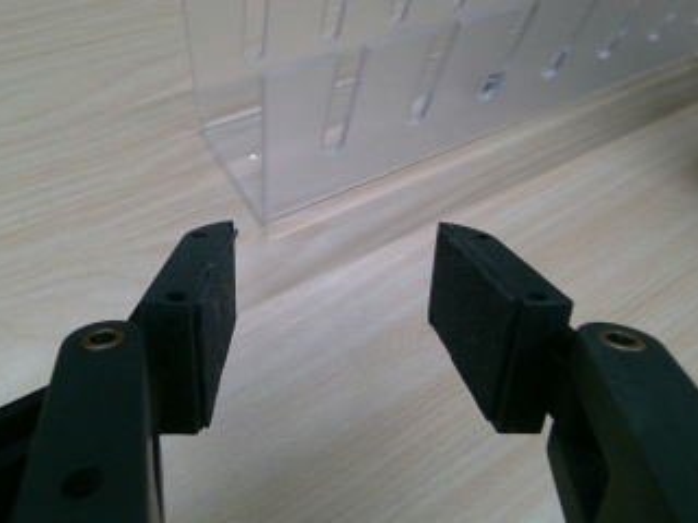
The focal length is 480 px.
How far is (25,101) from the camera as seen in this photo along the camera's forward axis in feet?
0.69

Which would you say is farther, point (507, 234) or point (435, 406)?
point (507, 234)

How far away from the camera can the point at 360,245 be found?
19.0cm

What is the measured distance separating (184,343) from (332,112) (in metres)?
0.11

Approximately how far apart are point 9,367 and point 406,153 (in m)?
0.17

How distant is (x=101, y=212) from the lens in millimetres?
180

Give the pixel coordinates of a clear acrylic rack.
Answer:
(367, 107)

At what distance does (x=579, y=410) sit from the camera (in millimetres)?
77

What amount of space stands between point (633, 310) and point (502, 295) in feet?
0.44

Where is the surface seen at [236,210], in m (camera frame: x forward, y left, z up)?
(0.191, 0.046, 0.021)

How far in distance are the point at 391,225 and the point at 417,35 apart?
7.2 centimetres

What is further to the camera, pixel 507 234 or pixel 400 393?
pixel 507 234

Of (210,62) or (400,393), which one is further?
(210,62)

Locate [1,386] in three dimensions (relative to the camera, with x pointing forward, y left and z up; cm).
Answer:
(13.9, 11.0, -4.0)

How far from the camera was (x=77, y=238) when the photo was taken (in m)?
0.17

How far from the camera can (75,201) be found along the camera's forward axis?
0.18 m

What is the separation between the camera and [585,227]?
211 millimetres

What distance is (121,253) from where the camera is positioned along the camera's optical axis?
0.562 feet
